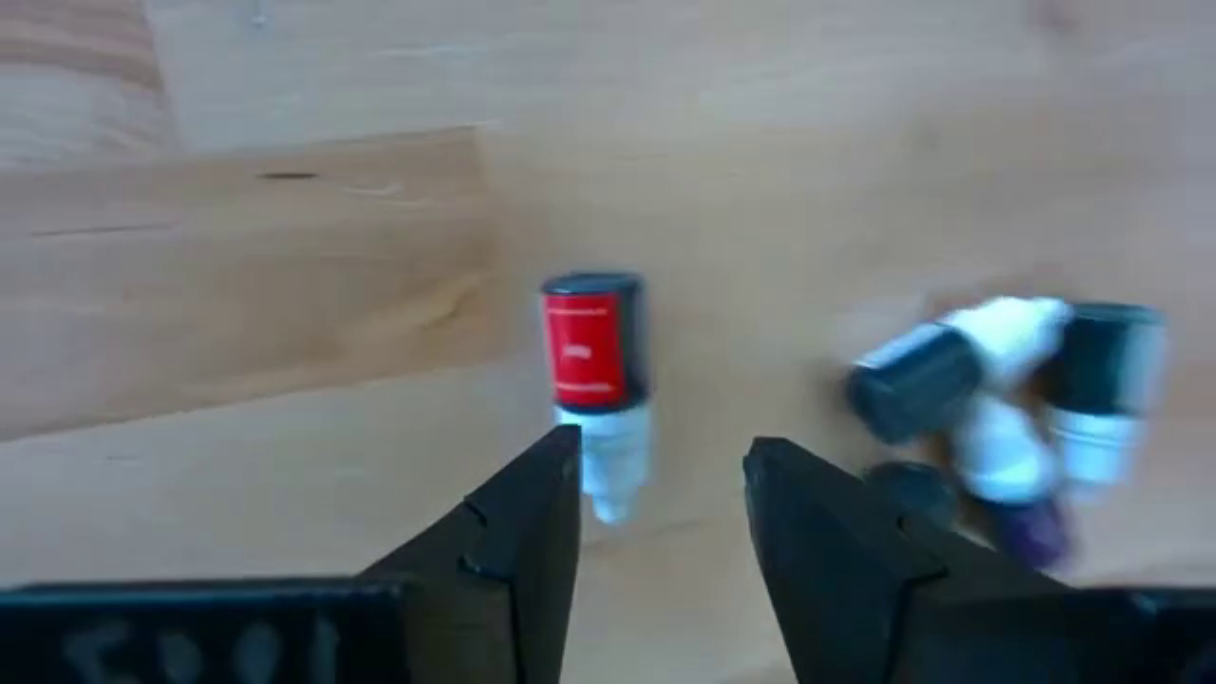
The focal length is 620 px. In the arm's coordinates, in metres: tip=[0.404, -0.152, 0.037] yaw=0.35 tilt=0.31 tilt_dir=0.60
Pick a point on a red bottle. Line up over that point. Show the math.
Red bottle: pixel (591, 388)
Going straight down, the gripper lands at: (647, 430)
Gap right in the picture ~ -0.011 m
Gap up in the picture ~ 0.009 m
Picture right, in the arm's axes = (cos(yaw), sin(yaw)) = (cos(0.35), sin(0.35)) = (0.939, 0.343)
Picture up, in the arm's axes = (-sin(yaw), cos(yaw)) = (-0.343, 0.939)
Move = gap right * picture right + gap up * picture up = -0.011 * (0.939, 0.343) + 0.009 * (-0.343, 0.939) = (-0.013, 0.005) m
Goal = tip + move = (0.404, -0.152) + (-0.013, 0.005) = (0.391, -0.147) m
Distance to move = sqrt((-0.013)**2 + 0.005**2) = 0.014 m
Lined up already (within 0.02 m)? 0.014 < 0.02, so yes
